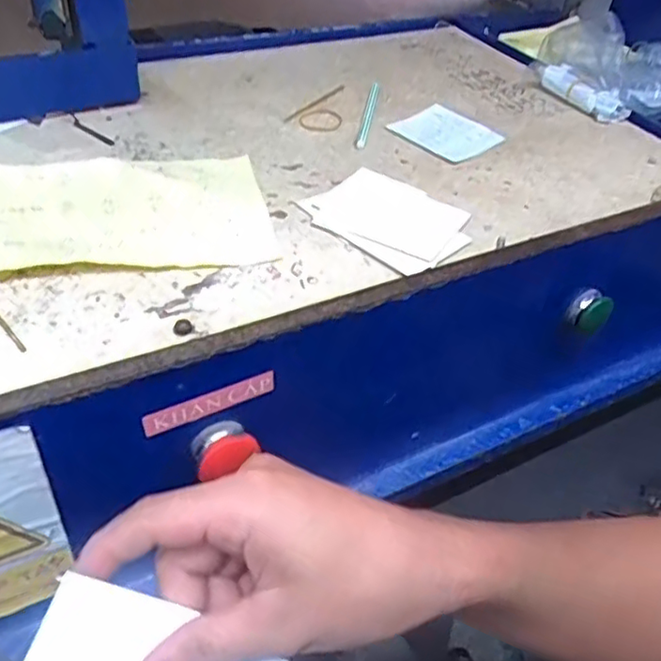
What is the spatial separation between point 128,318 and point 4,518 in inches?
5.08

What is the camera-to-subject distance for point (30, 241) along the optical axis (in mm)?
419

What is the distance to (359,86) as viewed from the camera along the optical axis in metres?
0.678

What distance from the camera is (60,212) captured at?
0.453 metres

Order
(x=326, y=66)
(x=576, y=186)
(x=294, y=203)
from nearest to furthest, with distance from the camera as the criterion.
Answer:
1. (x=294, y=203)
2. (x=576, y=186)
3. (x=326, y=66)

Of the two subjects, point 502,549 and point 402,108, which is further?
point 402,108

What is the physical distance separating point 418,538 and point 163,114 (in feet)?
1.557

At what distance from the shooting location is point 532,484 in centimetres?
66.9

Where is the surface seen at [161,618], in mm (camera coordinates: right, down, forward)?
(-71, 121, 265)

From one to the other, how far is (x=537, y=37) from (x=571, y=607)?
2.810ft

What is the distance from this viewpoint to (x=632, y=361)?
0.657 m

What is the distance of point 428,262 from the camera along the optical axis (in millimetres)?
441

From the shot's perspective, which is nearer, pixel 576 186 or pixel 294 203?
pixel 294 203

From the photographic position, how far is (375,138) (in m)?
0.577

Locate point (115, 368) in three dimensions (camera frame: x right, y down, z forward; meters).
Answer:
(-0.112, 0.020, 0.328)

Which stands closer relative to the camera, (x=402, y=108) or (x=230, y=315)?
(x=230, y=315)

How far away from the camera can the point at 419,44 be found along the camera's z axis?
2.527 feet

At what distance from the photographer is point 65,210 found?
17.92 inches

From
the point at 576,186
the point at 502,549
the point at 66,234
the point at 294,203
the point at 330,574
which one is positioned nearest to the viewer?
the point at 330,574

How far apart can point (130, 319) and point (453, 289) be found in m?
0.206

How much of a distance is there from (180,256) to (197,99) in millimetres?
269

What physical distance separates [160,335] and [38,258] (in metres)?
0.106

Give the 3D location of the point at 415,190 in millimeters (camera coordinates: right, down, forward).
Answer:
(69, -114, 513)
